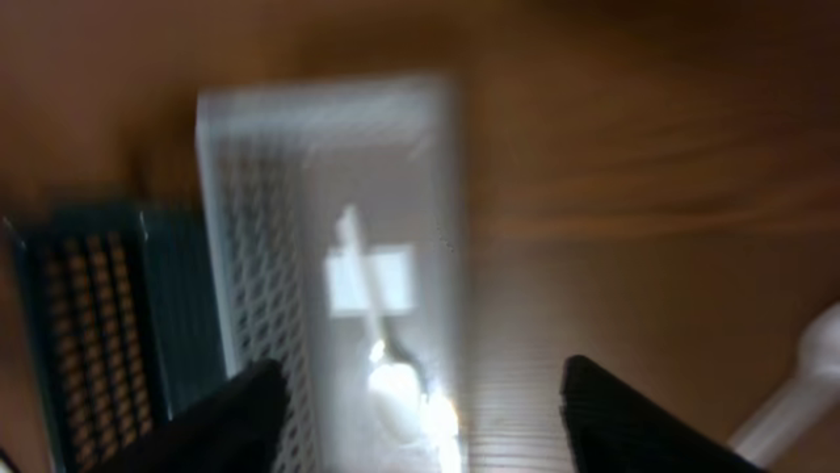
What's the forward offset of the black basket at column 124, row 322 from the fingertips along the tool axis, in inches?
7.3
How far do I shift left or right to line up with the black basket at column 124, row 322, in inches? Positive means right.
-8.6
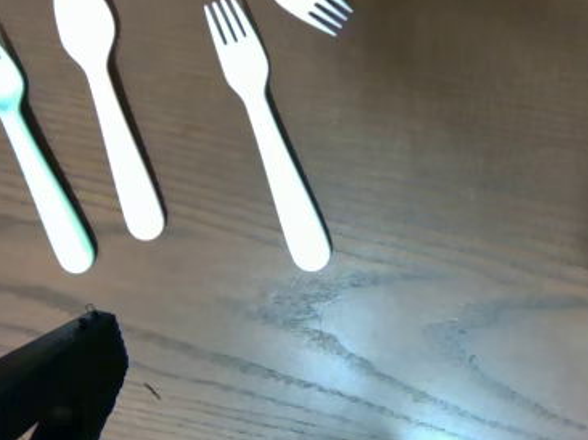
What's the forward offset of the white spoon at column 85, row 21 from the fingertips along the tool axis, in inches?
9.5
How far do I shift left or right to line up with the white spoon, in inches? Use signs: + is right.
-6.4
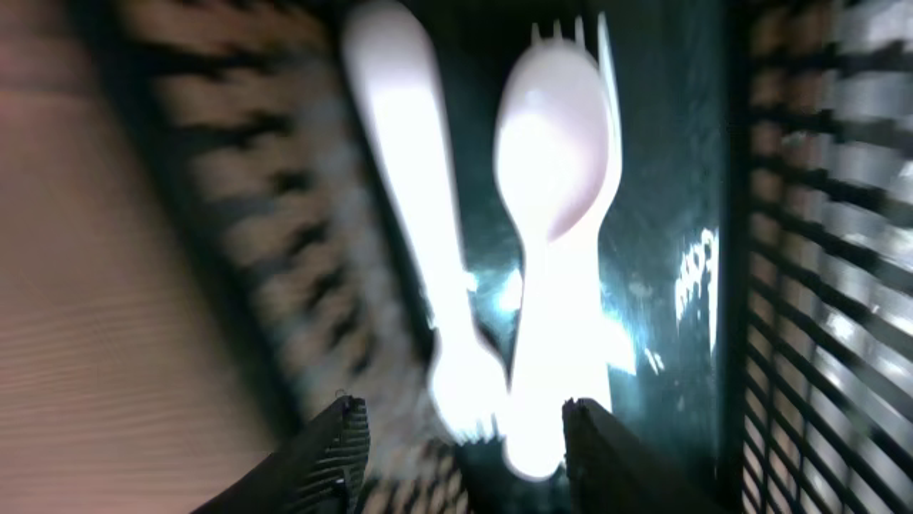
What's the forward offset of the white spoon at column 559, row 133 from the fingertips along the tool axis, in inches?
2.4
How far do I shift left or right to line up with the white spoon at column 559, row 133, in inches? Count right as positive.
1.1
